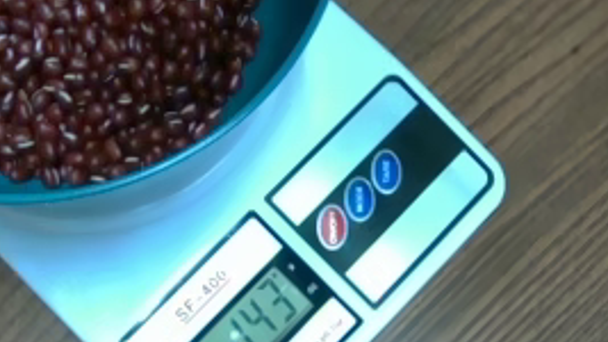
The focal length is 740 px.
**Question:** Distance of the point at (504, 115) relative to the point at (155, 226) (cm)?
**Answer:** approx 14.6 cm

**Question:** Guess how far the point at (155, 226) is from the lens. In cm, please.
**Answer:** About 25.3 cm.

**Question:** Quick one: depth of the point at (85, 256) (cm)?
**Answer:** The camera is 24.9 cm from the point at (85, 256).

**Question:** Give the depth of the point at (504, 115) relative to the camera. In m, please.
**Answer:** It's about 0.304 m away.

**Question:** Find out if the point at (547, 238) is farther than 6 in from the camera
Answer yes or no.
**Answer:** yes

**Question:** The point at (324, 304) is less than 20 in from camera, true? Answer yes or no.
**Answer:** yes

